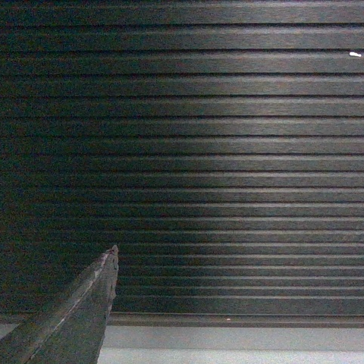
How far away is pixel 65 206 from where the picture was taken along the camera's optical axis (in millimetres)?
420

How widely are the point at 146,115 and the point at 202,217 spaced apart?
156 mm

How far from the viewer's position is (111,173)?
38.9 centimetres

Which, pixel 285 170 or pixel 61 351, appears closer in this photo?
pixel 61 351

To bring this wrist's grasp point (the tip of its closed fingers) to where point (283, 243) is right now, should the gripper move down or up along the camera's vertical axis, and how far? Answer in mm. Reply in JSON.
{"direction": "down", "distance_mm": 65}

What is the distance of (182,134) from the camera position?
35.4cm

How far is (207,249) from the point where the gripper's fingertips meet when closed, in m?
0.351

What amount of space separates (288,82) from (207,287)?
0.331m

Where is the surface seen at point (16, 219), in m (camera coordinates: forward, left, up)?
(0.438, 0.225, -0.052)

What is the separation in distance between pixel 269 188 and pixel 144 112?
0.181 meters

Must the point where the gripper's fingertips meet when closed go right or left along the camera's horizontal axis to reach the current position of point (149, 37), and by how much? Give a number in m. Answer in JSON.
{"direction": "left", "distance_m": 0.050}

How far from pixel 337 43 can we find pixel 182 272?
365mm

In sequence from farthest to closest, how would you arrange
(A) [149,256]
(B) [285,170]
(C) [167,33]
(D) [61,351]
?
1. (A) [149,256]
2. (B) [285,170]
3. (C) [167,33]
4. (D) [61,351]

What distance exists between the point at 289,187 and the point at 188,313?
284mm

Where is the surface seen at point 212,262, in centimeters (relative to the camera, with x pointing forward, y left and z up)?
(45.5, -4.7, -12.3)

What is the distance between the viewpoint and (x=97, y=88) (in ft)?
1.105

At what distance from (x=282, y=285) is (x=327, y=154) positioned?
0.761ft

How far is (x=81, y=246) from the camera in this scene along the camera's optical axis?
0.453 meters

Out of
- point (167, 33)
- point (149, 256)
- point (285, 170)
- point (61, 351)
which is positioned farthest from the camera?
point (149, 256)

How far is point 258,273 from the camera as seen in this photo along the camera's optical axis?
45.9cm

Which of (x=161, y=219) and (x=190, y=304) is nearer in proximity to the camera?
(x=161, y=219)

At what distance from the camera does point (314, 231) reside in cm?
41.3

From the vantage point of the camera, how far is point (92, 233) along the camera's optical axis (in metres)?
0.440

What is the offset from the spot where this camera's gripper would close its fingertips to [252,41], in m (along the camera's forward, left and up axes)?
(0.200, -0.052, 0.166)

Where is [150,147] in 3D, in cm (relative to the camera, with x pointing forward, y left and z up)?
(36.5, 3.6, 4.1)

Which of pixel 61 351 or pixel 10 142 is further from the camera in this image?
pixel 10 142

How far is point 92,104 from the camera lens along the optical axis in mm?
346
